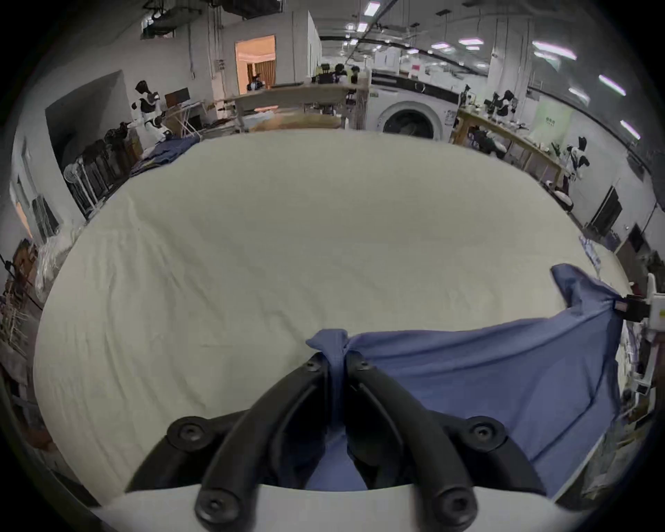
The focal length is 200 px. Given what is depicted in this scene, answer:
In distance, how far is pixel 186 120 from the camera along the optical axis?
2.45 m

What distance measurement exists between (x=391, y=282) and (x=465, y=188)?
1.226 ft

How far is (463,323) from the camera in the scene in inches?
7.07

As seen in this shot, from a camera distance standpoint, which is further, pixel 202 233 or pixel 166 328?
pixel 202 233

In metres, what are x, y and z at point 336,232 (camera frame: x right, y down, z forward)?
(0.004, -0.045, 0.257)

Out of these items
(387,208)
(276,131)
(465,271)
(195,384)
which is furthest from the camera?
(276,131)

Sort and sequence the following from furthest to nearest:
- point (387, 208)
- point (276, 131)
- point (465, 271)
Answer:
point (276, 131) → point (387, 208) → point (465, 271)

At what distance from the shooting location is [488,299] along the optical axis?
7.79 inches

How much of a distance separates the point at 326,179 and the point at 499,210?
40.4cm

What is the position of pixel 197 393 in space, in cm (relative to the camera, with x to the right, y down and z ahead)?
(-12.2, 11.4, 12.6)

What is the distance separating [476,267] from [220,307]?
324 millimetres

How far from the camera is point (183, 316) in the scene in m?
0.17

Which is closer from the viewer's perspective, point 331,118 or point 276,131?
point 276,131

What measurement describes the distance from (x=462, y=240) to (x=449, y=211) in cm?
7.9

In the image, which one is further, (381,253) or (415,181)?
(415,181)

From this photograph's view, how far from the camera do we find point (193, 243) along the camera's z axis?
0.23m

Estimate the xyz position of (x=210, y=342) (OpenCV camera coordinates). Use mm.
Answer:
(-118, 73, 158)

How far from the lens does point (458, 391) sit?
12.2 centimetres

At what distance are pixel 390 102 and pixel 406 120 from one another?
0.519 feet

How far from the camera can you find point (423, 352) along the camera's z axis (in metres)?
0.14

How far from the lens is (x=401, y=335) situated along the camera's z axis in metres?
0.14

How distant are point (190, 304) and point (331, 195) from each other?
26.2 cm

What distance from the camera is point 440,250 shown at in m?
0.25
